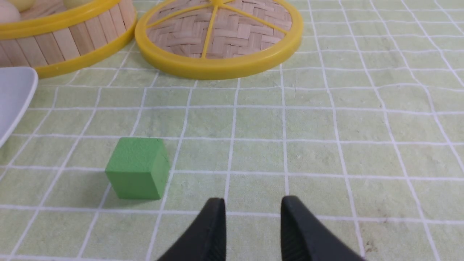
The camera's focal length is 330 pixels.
Planning a pinch grasp: is the green cube narrower than the 70 millimeters finger gap?
Answer:
yes
Camera-to-green cube range in millimeters? Roughly is fine. Use a full sentence.
Answer:
The camera is separated from the green cube by 242 millimeters.
